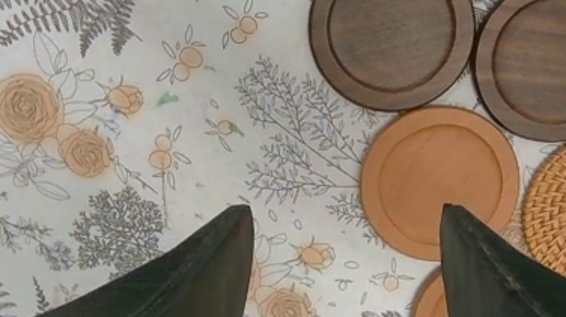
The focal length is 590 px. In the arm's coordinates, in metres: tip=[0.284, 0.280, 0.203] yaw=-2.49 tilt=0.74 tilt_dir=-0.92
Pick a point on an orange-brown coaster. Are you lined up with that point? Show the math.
Orange-brown coaster: pixel (435, 156)
Where the gripper would land if lowered straight down: (350, 131)
Error right in the image ≈ 0.048 m
Error up in the image ≈ -0.013 m
Image right, in the arm's axes = (cos(yaw), sin(yaw)) = (cos(-2.49), sin(-2.49)) = (-0.795, -0.606)
Image up, in the arm's axes = (-sin(yaw), cos(yaw)) = (0.606, -0.795)
Move = error right × image right + error up × image up = 0.048 × (-0.795, -0.606) + (-0.013) × (0.606, -0.795) = (-0.046, -0.019) m
New position = tip + move = (0.284, 0.280) + (-0.046, -0.019) = (0.238, 0.261) m
Distance to move = √((-0.046)² + (-0.019)²) = 0.050 m
Lined up (within 0.02 m)? 0.050 ≥ 0.02, so no
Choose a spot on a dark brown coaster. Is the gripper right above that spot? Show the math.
Dark brown coaster: pixel (392, 14)
Where the gripper would land if lowered straight down: (350, 131)
Error right in the image ≈ 0.023 m
Error up in the image ≈ 0.064 m
Image right, in the arm's axes = (cos(yaw), sin(yaw)) = (cos(-2.49), sin(-2.49)) = (-0.795, -0.606)
Image up, in the arm's axes = (-sin(yaw), cos(yaw)) = (0.606, -0.795)
Move = error right × image right + error up × image up = 0.023 × (-0.795, -0.606) + 0.064 × (0.606, -0.795) = (0.020, -0.065) m
New position = tip + move = (0.284, 0.280) + (0.020, -0.065) = (0.304, 0.215) m
Distance to move = √(0.020² + (-0.065)²) = 0.068 m
Lined up (within 0.02 m)? 0.068 ≥ 0.02, so no
